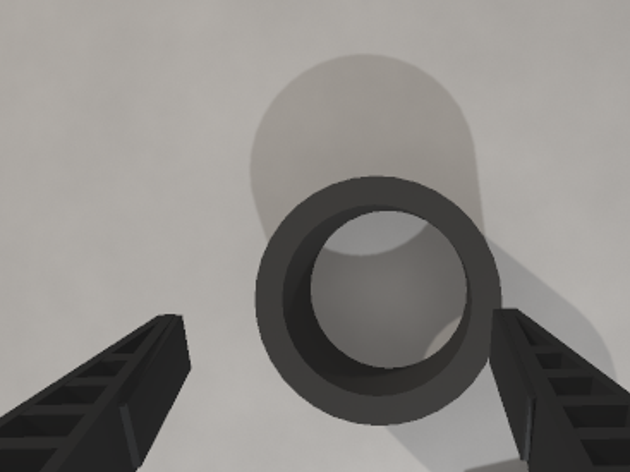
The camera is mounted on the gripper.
Compared with the spot at column 534, row 55, is the spot at column 96, row 102 closer to the camera? Answer in JSON.
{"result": false}
Given 10 centimetres, is the spot at column 191, row 28 nearer the camera than that? Answer in JSON.
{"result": false}
How far does the camera sit from the spot at column 469, row 26? In centimeters, please. Roughly is fine. Answer in JSON.
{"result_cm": 25}
Depth reading at the spot at column 198, row 172? In centimeters, please. Roughly is fine. Answer in JSON.
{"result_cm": 29}
How far away from the viewer does the spot at column 354, row 361 sit? In centimeters, please. Roughly is fine. Answer in JSON.
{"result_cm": 26}
please estimate depth for the spot at column 208, row 220
In centimeters, please. Roughly is fine. Answer in JSON.
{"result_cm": 28}
Please determine how far apart the spot at column 191, row 28 and the spot at column 354, row 361 are. In centimeters, please. Roughly is fine. Answer in JSON.
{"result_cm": 19}
